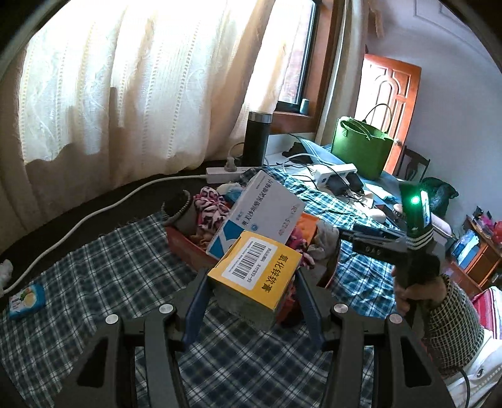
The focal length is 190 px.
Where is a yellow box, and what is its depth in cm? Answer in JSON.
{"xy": [251, 278], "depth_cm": 10.3}
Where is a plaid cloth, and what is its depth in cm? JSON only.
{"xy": [128, 272], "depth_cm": 24.4}
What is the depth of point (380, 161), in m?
0.764
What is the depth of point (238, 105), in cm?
47.3
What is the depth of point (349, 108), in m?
1.040
